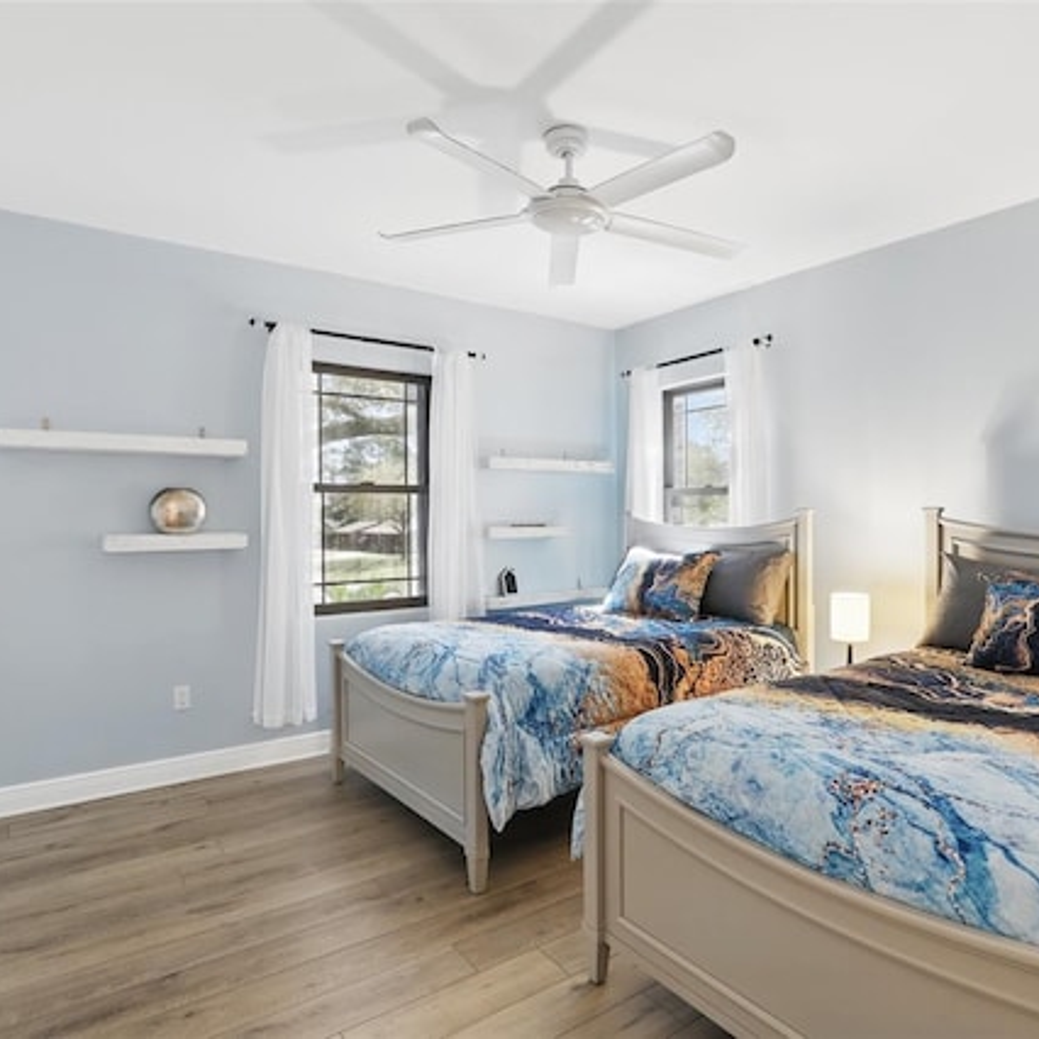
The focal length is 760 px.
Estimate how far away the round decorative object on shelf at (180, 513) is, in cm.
368.9
